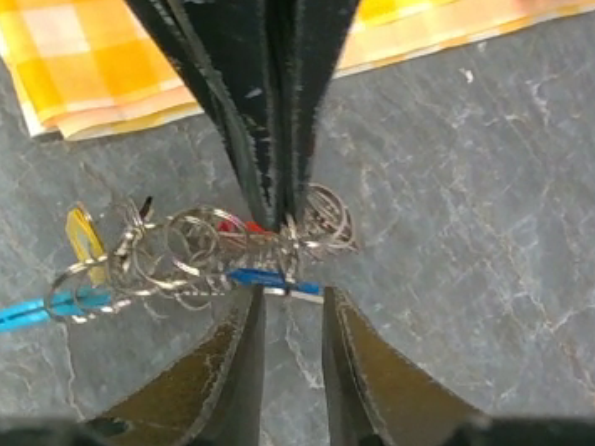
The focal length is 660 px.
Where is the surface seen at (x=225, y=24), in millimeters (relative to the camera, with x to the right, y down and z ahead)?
(-12, -34, 111)

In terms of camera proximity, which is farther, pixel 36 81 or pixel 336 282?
pixel 336 282

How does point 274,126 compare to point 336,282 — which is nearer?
point 274,126

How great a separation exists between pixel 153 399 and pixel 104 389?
0.25 metres

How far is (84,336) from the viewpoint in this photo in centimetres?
31.3

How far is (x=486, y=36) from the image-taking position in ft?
1.39

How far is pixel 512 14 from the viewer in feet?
1.42

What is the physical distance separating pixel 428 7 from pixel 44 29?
0.748 feet

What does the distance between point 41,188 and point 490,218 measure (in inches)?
10.35

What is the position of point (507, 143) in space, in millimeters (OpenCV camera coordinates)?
(136, -52, 423)

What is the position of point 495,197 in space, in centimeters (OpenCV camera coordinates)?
(12.6, -1.7, 41.5)

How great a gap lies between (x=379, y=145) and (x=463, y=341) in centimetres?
12.7

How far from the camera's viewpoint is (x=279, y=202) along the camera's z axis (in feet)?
0.52

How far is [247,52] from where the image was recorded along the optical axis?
4.68 inches

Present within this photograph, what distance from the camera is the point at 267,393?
0.34 m

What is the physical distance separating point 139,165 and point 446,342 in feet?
0.67

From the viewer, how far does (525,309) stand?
0.41 meters

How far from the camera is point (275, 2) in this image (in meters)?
0.12

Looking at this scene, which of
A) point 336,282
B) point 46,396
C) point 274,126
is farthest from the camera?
point 336,282

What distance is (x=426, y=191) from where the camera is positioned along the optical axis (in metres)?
0.40

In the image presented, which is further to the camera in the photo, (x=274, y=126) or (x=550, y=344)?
(x=550, y=344)

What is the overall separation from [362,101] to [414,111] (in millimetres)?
36

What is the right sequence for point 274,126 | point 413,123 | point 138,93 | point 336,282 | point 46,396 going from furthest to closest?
1. point 413,123
2. point 336,282
3. point 138,93
4. point 46,396
5. point 274,126
